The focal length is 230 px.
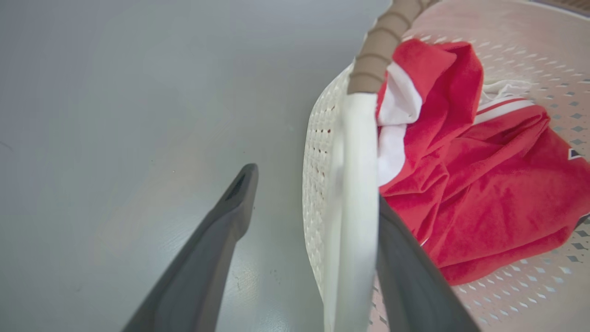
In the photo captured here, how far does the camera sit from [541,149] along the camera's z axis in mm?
184

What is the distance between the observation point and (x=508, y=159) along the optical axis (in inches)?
7.39

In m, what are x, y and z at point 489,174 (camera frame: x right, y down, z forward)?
(0.169, 0.013, 0.188)

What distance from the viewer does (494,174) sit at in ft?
0.61

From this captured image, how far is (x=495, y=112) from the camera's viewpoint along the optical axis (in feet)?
0.64

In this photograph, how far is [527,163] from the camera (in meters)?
0.19

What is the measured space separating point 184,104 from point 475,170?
0.26m

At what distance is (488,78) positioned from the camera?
0.20 m

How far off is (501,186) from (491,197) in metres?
0.01

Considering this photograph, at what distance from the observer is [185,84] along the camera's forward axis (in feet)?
0.67

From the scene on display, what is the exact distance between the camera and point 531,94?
0.19 metres

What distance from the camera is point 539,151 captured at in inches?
7.27

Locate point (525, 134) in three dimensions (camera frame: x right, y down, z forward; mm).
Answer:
(200, -21, 185)

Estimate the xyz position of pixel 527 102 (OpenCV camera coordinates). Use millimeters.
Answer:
(209, -51, 190)
